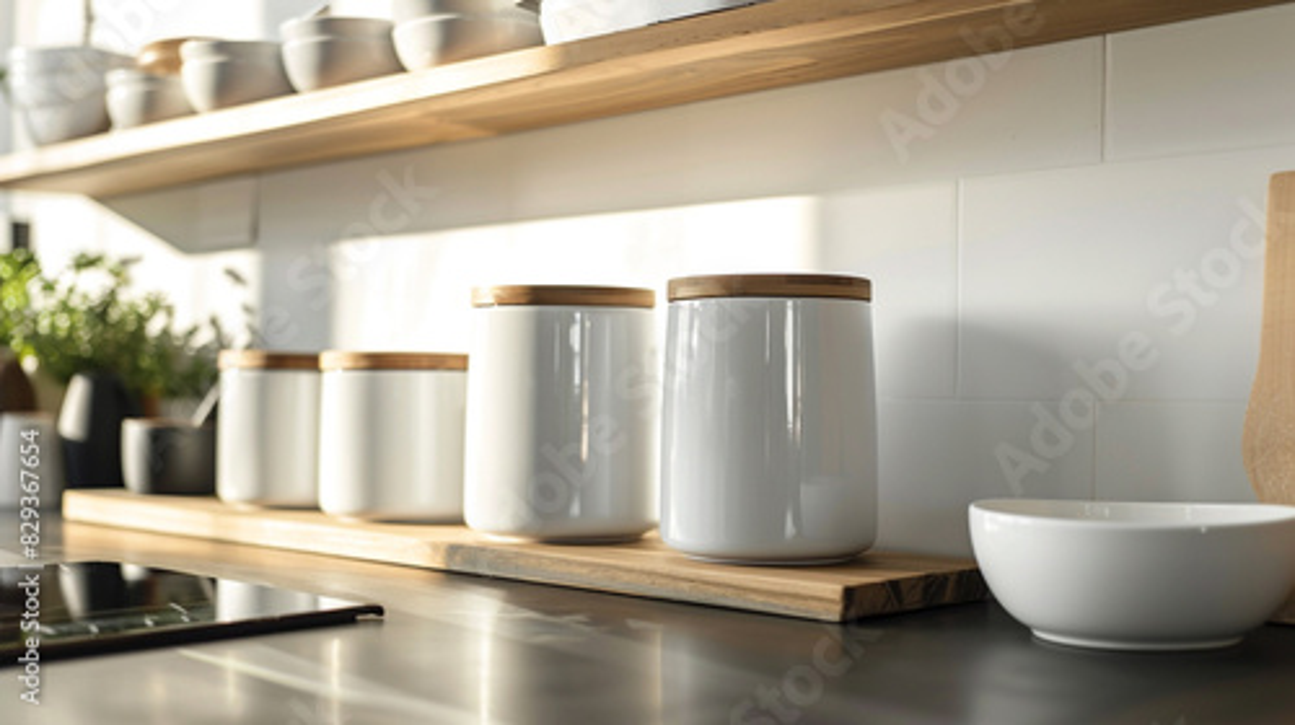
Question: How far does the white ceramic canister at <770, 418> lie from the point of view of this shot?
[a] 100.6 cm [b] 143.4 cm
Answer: b

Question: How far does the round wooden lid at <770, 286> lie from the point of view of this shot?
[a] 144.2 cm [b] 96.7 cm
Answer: a

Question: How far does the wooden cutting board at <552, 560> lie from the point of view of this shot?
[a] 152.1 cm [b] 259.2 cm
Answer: a

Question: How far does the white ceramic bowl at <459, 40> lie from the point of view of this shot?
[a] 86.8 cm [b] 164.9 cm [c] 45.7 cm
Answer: b

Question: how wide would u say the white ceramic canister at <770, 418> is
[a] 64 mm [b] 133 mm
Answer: b

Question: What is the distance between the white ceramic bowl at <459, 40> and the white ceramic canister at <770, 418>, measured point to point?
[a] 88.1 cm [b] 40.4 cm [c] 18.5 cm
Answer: b

